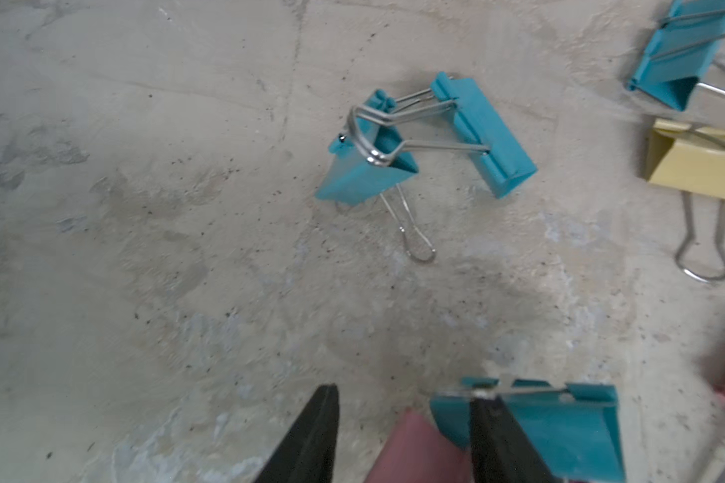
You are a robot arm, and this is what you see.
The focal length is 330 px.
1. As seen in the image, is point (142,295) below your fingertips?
no
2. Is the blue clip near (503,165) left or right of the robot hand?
right
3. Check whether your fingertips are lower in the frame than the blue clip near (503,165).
yes
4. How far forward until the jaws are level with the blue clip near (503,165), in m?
0.054
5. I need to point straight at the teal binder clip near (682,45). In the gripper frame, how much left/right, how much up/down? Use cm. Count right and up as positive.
11.8, 8.3
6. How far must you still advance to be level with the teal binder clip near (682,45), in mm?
95
